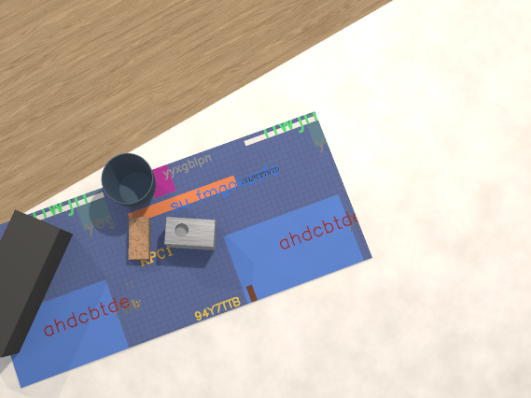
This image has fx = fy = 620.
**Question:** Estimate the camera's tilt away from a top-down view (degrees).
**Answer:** around 9 deg

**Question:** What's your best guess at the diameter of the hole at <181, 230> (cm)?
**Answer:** around 1.9 centimeters

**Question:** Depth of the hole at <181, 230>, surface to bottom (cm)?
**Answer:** around 1.1 centimeters

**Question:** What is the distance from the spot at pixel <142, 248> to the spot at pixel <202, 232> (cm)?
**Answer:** around 10.1 centimeters

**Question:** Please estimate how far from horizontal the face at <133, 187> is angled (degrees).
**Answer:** around 0 deg

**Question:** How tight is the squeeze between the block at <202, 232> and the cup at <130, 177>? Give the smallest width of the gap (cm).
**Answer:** around 3.6 centimeters

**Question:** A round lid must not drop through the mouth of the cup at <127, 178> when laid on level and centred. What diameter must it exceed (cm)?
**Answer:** around 6.8 centimeters

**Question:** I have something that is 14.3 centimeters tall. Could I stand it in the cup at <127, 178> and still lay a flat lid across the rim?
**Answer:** no

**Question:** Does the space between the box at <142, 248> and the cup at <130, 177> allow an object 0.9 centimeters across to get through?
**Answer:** yes

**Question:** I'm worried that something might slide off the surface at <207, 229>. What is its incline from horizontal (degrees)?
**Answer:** around 0 deg

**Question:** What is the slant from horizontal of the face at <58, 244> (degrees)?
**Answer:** around 89 deg

